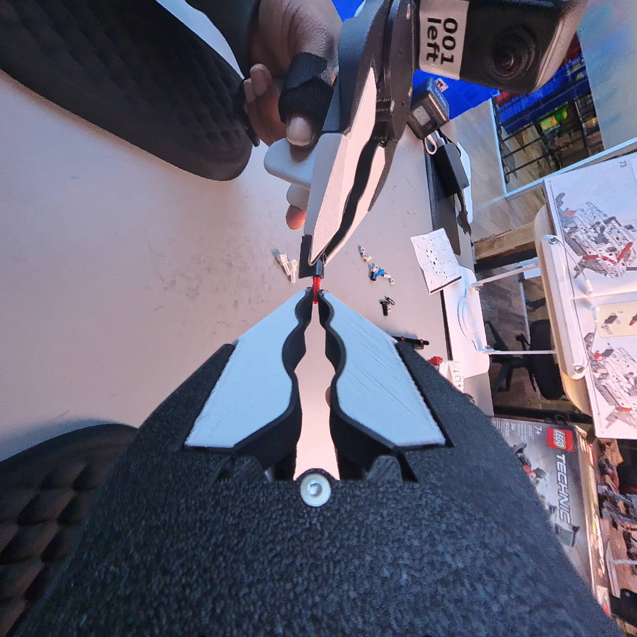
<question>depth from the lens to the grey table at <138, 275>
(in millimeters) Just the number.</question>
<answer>199</answer>
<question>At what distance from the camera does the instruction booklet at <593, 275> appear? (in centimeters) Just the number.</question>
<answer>38.2</answer>
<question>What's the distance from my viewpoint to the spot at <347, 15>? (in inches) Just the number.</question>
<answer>13.1</answer>
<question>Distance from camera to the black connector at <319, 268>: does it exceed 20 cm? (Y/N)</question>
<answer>N</answer>
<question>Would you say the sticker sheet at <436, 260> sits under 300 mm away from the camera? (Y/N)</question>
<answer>N</answer>
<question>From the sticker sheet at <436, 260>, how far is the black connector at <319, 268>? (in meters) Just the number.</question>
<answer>0.417</answer>
